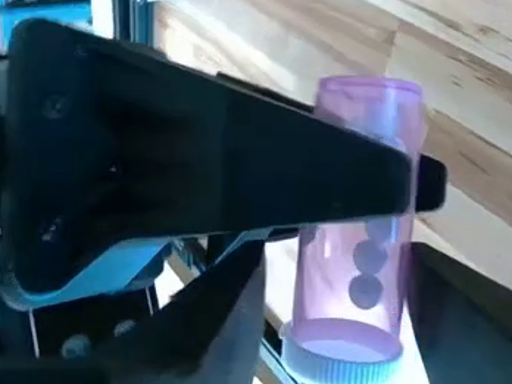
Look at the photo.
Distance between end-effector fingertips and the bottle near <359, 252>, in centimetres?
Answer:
0.7
